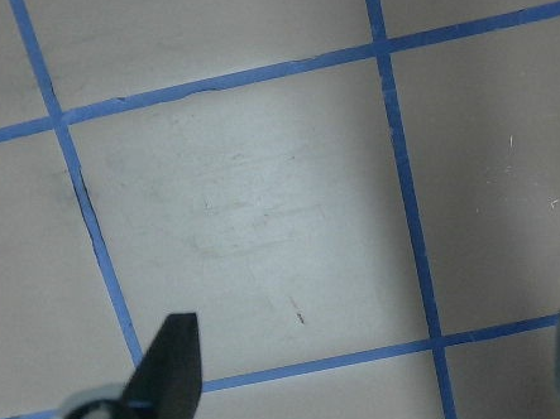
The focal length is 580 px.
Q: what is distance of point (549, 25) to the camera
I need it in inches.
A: Approximately 15.3 in
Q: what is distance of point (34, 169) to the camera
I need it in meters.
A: Approximately 0.454 m
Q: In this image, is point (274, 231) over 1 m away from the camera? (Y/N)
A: N
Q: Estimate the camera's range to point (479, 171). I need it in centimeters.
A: Approximately 41.8 cm
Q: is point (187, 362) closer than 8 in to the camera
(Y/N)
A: Y
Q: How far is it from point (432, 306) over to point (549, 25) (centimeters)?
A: Approximately 22.3 cm
